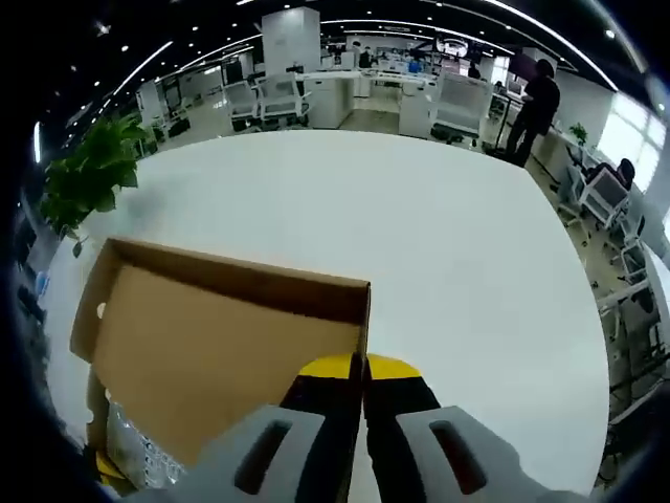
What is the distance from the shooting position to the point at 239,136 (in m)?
0.660

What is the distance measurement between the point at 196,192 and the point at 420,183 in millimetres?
531

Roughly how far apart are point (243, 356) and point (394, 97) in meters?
4.545

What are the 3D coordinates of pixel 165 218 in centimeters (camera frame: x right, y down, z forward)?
(-44.0, -8.8, 37.8)

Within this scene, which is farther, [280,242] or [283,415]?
[280,242]

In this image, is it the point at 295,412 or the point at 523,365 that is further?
the point at 523,365

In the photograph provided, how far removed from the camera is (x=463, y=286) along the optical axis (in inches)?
11.04

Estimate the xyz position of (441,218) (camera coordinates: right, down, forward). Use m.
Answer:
(0.158, -0.066, 0.366)

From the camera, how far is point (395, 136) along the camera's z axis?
599mm

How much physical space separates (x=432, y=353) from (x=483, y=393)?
0.086 metres

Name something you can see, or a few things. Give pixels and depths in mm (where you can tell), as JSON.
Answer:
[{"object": "silvery pouch", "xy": [136, 451]}, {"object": "counter", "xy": [419, 220], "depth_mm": 360}, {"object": "cardboard lid", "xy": [220, 346], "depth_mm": 177}, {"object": "leafy green plant", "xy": [94, 173]}]

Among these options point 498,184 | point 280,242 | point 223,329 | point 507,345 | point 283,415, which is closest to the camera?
point 283,415

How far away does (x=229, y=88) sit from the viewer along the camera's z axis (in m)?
1.732

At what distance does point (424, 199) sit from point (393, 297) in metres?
0.221

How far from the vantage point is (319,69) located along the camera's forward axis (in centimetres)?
342.7

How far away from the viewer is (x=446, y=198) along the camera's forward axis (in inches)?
15.92

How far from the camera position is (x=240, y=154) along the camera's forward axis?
21.55 inches

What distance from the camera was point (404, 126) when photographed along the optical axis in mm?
2258
